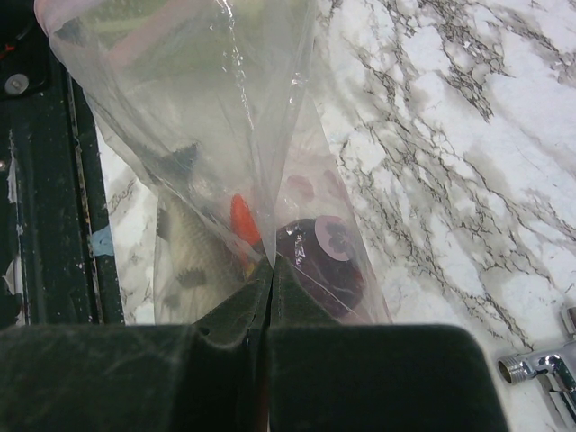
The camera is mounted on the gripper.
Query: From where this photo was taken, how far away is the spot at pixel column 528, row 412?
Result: 26 centimeters
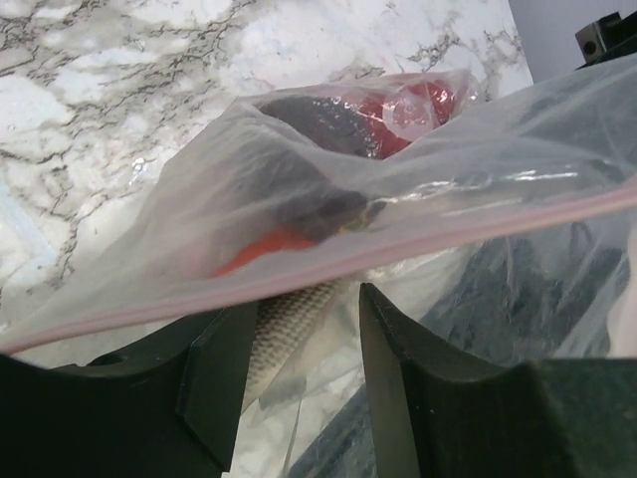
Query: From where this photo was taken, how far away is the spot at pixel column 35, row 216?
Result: 19 centimeters
